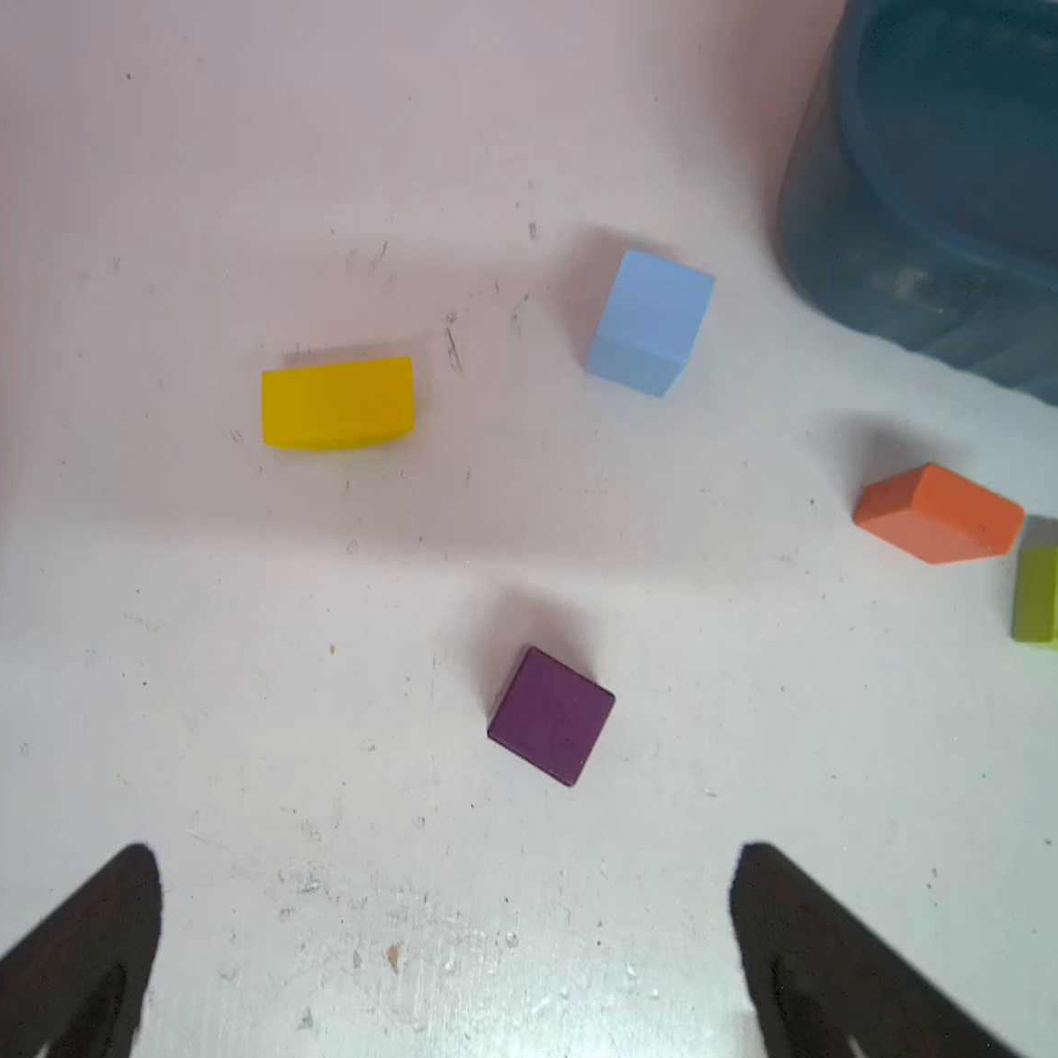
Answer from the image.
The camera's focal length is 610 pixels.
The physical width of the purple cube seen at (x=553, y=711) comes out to 2.9 cm.
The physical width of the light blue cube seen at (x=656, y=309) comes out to 2.9 cm.
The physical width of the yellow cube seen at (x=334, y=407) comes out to 2.8 cm.
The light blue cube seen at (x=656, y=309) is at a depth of 19.1 cm.
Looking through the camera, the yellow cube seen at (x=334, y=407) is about 21.1 cm away.
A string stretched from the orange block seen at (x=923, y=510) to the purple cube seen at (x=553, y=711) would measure 12.2 cm.
